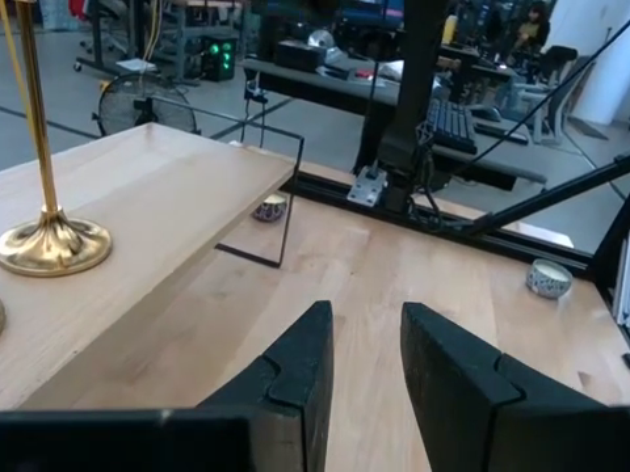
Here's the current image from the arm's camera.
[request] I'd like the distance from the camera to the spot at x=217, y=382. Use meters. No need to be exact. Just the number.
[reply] 0.40
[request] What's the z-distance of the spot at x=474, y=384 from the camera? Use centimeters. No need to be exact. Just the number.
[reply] 6
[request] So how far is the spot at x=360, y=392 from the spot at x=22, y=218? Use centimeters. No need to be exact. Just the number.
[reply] 32
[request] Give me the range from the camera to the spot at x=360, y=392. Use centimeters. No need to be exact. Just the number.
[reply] 42
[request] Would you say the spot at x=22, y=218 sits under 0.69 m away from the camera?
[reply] yes
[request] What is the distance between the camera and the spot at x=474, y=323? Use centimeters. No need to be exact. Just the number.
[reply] 55
